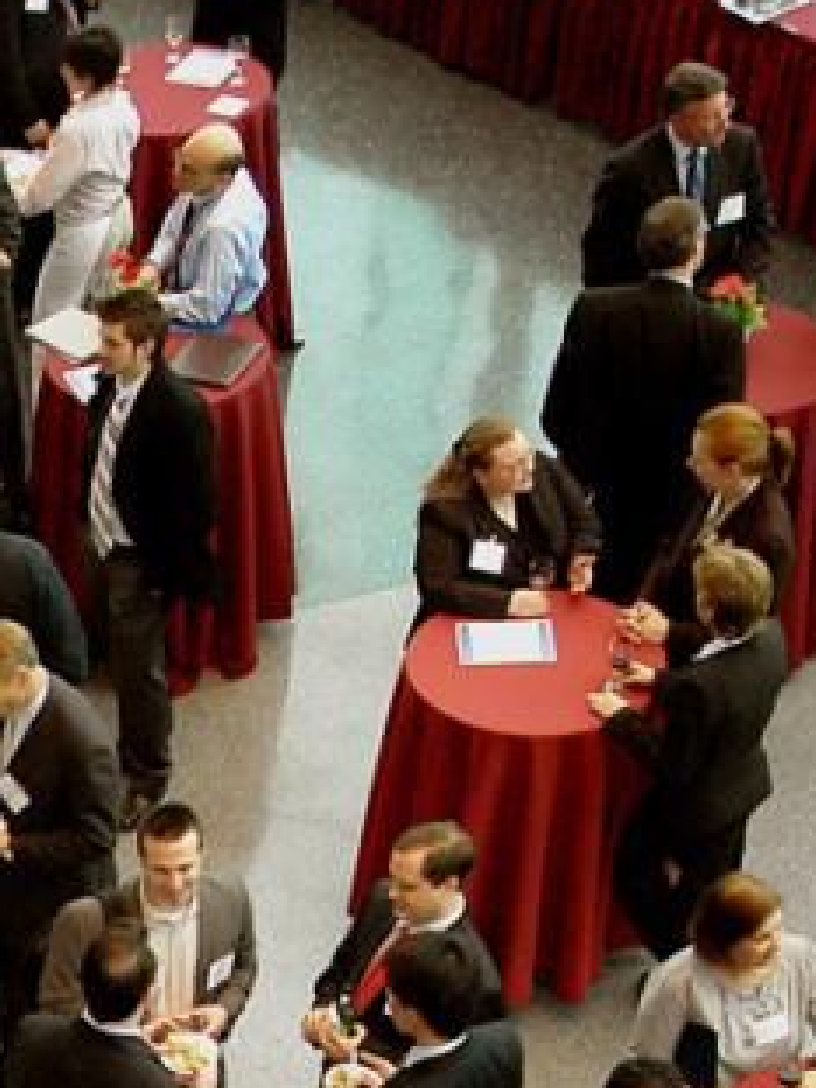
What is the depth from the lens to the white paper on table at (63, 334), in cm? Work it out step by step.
Edges: (25, 334), (100, 334)
Real span across the line of sight: about 19.4 cm
Span in the image = 100 - 25 = 75 px
Focal length: about 2790 px
Depth = focal length * real span / span in the image = 2790 * 19.4 / 75 = 721.7 cm
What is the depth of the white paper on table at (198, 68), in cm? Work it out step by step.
Edges: (171, 63), (236, 72)
Real span across the line of sight: about 20.6 cm
Span in the image = sqrt((236 - 171)^2 + (72 - 63)^2) = 66 px
Depth = focal length * real span / span in the image = 2790 * 20.6 / 66 = 870.8 cm
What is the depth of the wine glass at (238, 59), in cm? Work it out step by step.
Edges: (235, 35), (236, 84)
Real span across the line of sight: about 15.8 cm
Span in the image = sqrt((236 - 235)^2 + (84 - 35)^2) = 49 px
Depth = focal length * real span / span in the image = 2790 * 15.8 / 49 = 899.6 cm
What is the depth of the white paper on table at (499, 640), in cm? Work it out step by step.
Edges: (455, 645), (556, 642)
Real span across the line of sight: about 23.4 cm
Span in the image = sqrt((556 - 455)^2 + (645 - 642)^2) = 101 px
Depth = focal length * real span / span in the image = 2790 * 23.4 / 101 = 646.4 cm
